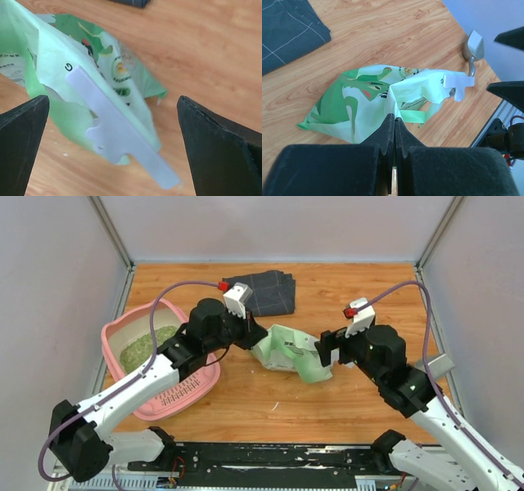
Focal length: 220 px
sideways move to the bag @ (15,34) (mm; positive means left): +104
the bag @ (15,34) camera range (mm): 228
